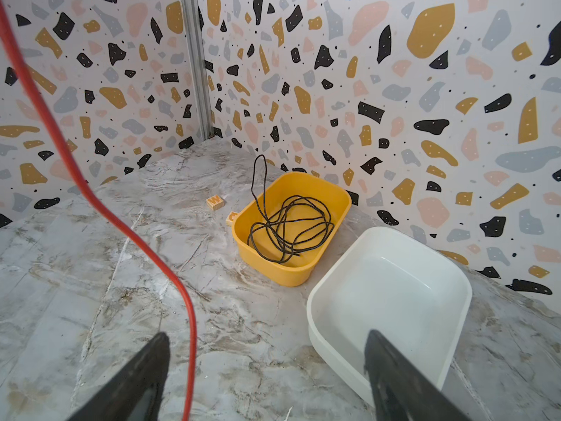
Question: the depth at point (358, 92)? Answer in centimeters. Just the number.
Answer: 47.3

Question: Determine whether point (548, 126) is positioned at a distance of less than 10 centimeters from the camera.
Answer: no

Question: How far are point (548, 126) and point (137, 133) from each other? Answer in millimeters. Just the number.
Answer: 841

